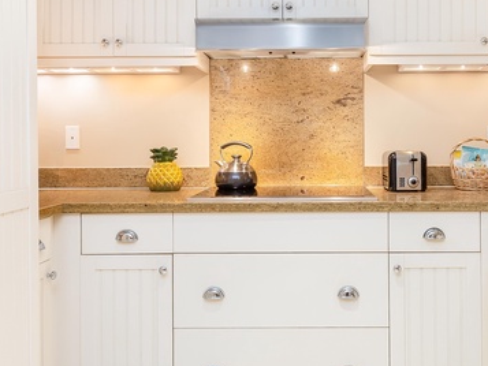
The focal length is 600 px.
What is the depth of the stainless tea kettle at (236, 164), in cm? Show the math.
Edges: (236, 140), (236, 193)
True size ≈ 23.6 cm
Apparent size = 193 − 140 = 53 px
Distance from the camera = focal length × true size / apparent size = 600 × 23.6 / 53 = 267.2 cm
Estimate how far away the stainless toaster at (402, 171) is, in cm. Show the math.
Edges: (382, 171), (427, 171)
True size ≈ 21.0 cm
Apparent size = 427 − 382 = 45 px
Distance from the camera = focal length × true size / apparent size = 600 × 21.0 / 45 = 280.0 cm
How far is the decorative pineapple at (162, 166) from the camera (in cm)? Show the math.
Edges: (164, 146), (164, 191)
True size ≈ 21.4 cm
Apparent size = 191 − 146 = 45 px
Distance from the camera = focal length × true size / apparent size = 600 × 21.4 / 45 = 285.3 cm
